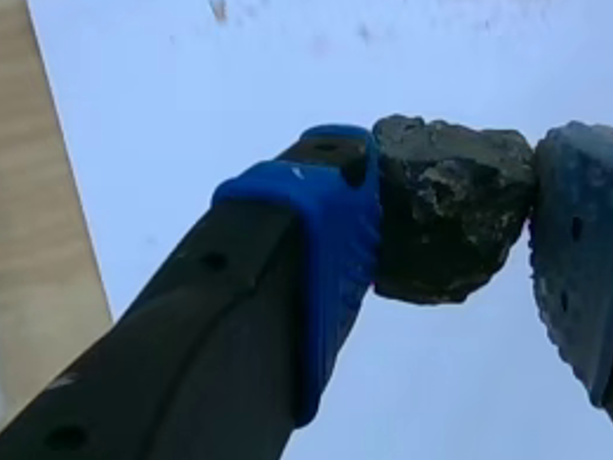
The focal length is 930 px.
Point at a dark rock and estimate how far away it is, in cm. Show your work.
Pixel: (449, 206)
Endpoints: (453, 123), (453, 303)
Size in the image = 303 - 123 = 180 px
Real size: about 2.9 cm
Distance from the camera = focal length * real size / size in the image = 930 * 2.9 / 180 = 15.0 cm
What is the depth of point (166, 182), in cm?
25.0
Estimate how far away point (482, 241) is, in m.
0.146
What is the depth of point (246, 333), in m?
0.100
